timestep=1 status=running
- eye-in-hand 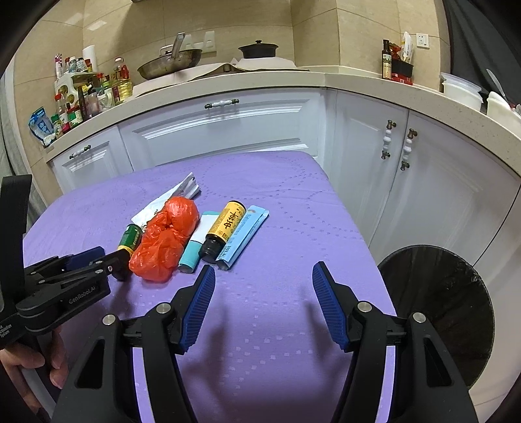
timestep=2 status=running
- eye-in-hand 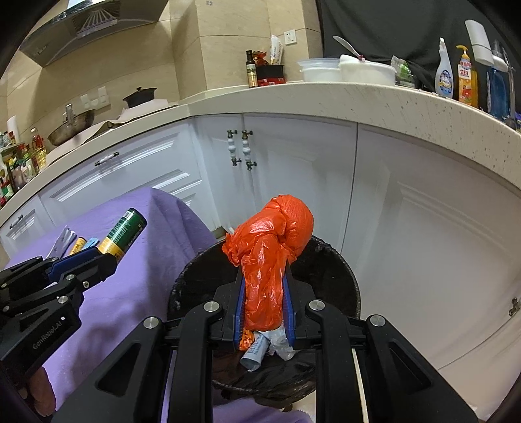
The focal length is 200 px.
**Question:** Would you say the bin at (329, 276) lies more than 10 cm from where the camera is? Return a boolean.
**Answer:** True

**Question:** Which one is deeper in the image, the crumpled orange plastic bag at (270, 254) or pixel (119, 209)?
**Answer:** pixel (119, 209)

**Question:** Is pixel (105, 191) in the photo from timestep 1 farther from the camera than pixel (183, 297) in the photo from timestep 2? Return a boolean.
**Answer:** True

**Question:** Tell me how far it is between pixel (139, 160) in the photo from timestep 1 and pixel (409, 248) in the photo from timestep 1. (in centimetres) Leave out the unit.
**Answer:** 84.5

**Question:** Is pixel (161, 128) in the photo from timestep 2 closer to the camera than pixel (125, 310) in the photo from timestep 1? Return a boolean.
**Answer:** False

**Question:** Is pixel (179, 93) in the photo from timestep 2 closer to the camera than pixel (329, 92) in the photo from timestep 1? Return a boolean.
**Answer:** False

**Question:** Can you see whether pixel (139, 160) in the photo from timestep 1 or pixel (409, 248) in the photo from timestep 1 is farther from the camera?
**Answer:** pixel (139, 160) in the photo from timestep 1

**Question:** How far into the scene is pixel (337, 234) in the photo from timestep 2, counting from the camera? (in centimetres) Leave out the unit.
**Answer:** 42.2

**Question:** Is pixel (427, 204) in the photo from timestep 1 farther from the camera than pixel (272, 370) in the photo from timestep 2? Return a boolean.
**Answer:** True

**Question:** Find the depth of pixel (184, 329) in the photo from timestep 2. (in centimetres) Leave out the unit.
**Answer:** 6.2

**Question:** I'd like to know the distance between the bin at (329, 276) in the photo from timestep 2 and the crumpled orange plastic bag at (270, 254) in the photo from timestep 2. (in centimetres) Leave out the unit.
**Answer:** 23.3

